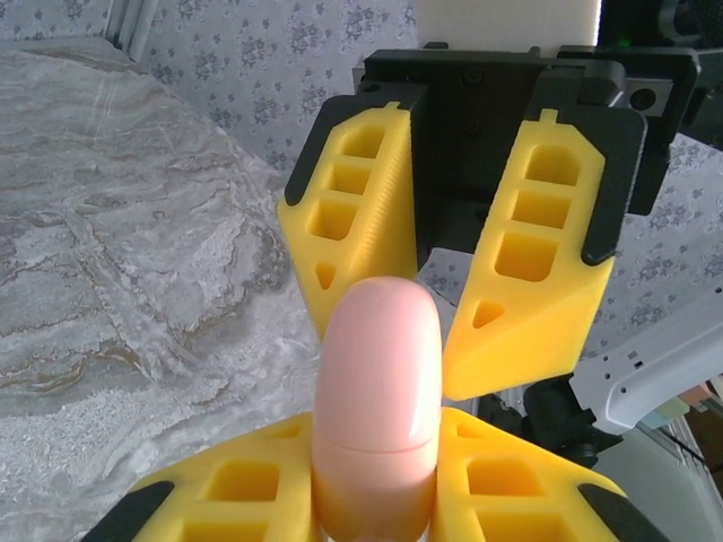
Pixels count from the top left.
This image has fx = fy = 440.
(1) Determine the distance from the case at (x=377, y=395) to the spot at (x=68, y=228). Report lengths in m. Digits only.
Solution: 0.437
(2) The spot at (x=68, y=228) is further than the case at (x=377, y=395) by how much (m)? Digits only.
Solution: 0.340
(3) What's the depth of the spot at (x=635, y=226) in this frame (m)? Digits only.
Solution: 0.625
(4) Please compute the straight-line distance between the spot at (x=127, y=26) and the spot at (x=664, y=382). Report lengths in m. Digits only.
Solution: 0.842
(5) camera to the spot at (x=60, y=443) distance pls
Report lengths in m. Digits only.
Solution: 0.294
(6) Can you tell how far the spot at (x=664, y=382) is from the camera (m)? Digits only.
Solution: 0.379
(7) How far is the spot at (x=127, y=26) from me, looking through this camera (m)? Digits only.
Solution: 0.682
(8) how far away is the spot at (x=568, y=420) from the camera in this shot
Report lengths in m. Digits only.
Solution: 0.416
